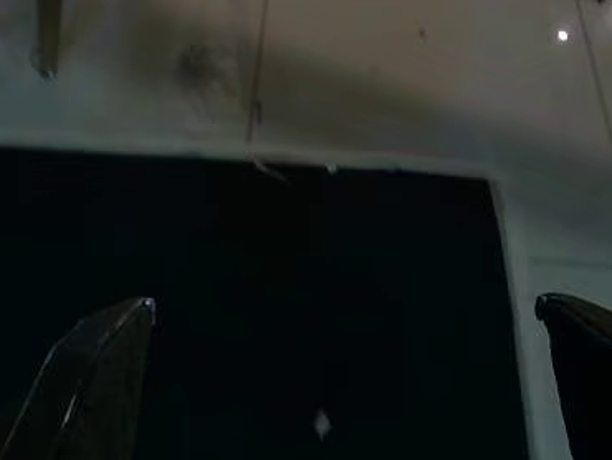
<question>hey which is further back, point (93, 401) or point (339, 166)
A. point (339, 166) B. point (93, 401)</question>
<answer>A</answer>
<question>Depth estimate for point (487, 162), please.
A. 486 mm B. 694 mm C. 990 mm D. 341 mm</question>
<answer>C</answer>
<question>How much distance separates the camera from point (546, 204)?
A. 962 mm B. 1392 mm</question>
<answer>A</answer>
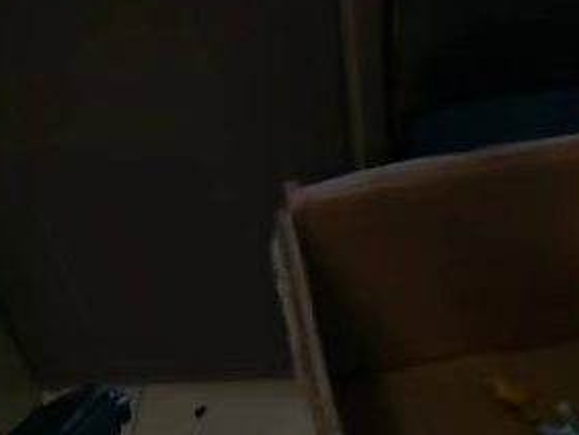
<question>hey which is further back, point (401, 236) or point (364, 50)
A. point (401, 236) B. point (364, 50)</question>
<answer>B</answer>
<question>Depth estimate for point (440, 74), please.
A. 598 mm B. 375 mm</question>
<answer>A</answer>
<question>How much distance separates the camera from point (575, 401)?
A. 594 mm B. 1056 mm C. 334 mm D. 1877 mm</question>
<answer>A</answer>
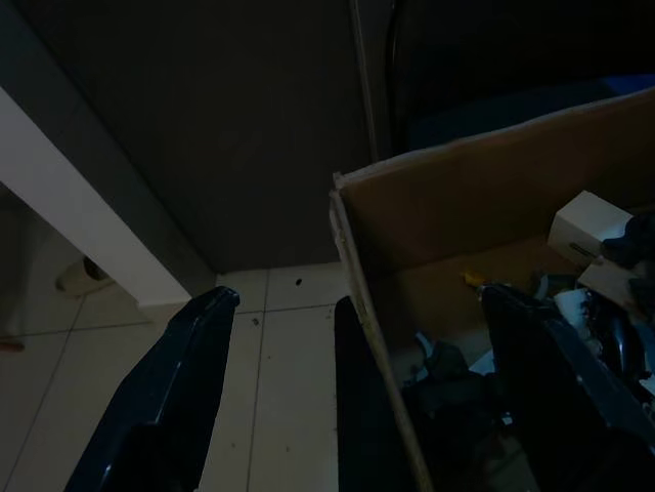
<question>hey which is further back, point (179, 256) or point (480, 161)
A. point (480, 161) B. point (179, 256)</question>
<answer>B</answer>
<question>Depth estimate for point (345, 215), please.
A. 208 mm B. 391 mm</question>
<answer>B</answer>
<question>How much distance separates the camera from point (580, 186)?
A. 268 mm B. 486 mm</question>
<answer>B</answer>
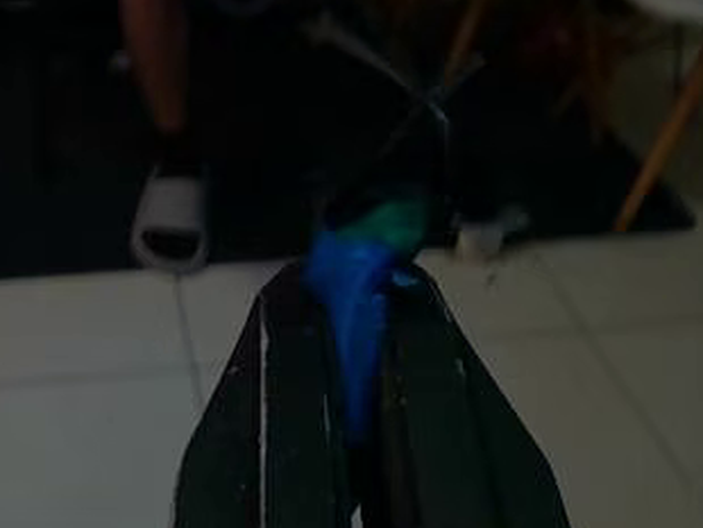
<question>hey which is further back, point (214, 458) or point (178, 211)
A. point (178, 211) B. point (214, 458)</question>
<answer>A</answer>
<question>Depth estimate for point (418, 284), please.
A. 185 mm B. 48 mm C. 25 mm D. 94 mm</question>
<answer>D</answer>
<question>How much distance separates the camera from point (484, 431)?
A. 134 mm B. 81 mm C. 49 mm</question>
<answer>B</answer>
